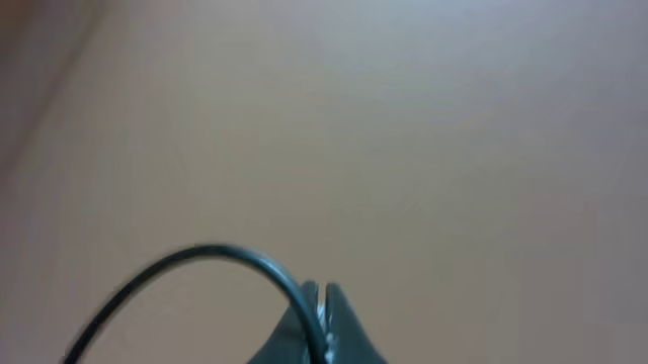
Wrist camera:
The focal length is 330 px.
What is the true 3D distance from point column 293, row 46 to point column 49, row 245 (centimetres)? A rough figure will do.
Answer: Around 32 cm.
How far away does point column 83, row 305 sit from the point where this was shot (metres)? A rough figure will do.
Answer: Around 0.32 m.
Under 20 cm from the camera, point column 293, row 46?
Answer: No.
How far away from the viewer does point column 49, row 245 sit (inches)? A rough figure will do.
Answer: Around 13 in.
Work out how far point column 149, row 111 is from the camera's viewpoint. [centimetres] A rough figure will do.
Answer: Around 31 cm.
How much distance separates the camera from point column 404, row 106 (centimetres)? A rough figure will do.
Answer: Around 25 cm.
